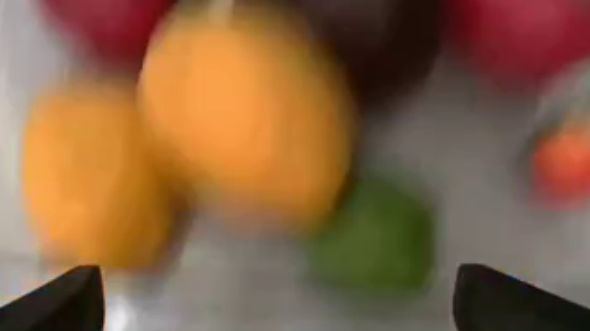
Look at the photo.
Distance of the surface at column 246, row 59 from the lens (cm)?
I'd estimate 17.2 centimeters.
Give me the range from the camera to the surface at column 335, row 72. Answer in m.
I'd estimate 0.195 meters.
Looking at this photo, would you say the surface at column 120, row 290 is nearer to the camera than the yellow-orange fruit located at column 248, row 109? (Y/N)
N
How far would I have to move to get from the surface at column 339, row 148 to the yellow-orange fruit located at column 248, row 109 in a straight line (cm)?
Straight line: 3.3 centimeters.
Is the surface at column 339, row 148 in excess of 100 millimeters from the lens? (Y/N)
Y
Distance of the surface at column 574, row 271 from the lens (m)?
Roughly 0.237 meters from the viewpoint.
